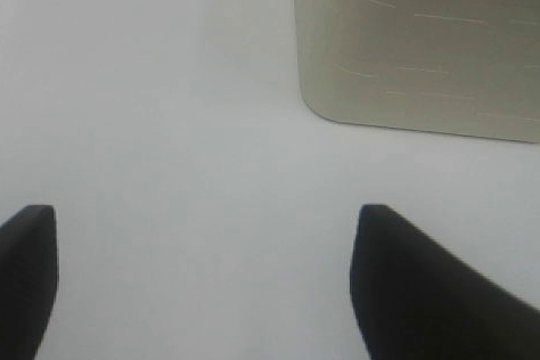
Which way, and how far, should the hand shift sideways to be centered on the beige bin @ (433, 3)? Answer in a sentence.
Measured left/right from the fingertips, the beige bin @ (433, 3) sits 144 millimetres to the right.

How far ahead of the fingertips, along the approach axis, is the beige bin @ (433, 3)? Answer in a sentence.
In the gripper's forward direction, the gap from the tips to the beige bin @ (433, 3) measures 244 millimetres.

